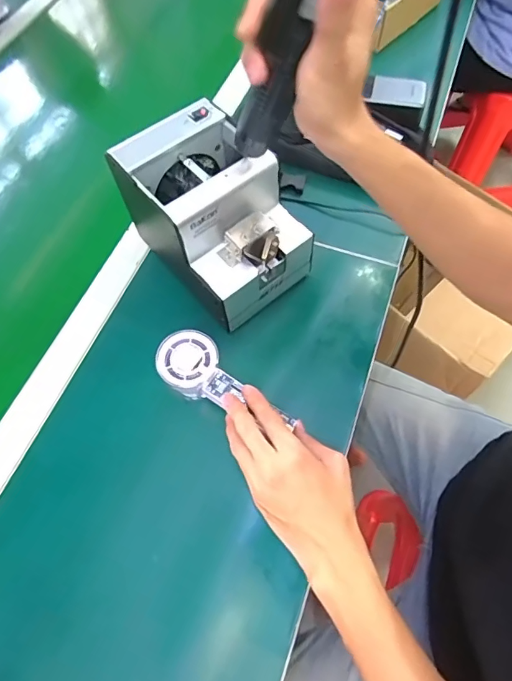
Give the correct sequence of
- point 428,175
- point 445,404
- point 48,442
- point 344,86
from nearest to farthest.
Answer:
point 344,86 < point 428,175 < point 48,442 < point 445,404

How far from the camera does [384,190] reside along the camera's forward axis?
344 mm

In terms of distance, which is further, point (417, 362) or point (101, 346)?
point (417, 362)

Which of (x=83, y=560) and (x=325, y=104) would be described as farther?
(x=83, y=560)

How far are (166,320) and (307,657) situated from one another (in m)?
0.43

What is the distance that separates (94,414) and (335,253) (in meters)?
0.35

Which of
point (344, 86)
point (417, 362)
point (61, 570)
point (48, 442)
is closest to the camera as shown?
point (344, 86)

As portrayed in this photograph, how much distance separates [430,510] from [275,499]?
30.1 cm

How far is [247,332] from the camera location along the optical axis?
1.687 ft

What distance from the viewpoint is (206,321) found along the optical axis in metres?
0.54

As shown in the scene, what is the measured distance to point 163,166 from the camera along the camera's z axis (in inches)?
18.46

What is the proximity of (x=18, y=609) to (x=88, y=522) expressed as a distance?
0.09m

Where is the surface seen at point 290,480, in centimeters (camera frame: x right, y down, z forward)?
(2.9, 11.4, 38.2)

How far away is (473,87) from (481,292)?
1.00 meters

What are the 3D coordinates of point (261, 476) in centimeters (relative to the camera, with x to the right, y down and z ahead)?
(0.5, 11.4, 39.6)

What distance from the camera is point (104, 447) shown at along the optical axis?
1.778 ft

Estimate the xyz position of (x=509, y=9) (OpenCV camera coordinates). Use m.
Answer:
(0.574, -0.752, 0.951)

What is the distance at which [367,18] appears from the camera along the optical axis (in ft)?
0.87

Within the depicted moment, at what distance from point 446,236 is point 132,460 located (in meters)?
0.42

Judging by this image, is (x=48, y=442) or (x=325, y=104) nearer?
(x=325, y=104)

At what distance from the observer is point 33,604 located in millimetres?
441

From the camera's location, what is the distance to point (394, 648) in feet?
1.15

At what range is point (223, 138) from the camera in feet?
1.58
